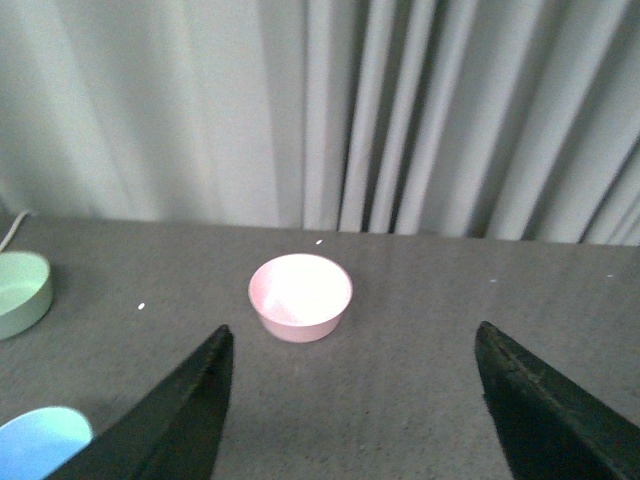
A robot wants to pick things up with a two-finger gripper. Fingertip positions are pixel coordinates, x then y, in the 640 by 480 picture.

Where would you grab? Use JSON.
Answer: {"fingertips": [[235, 300], [287, 307]]}

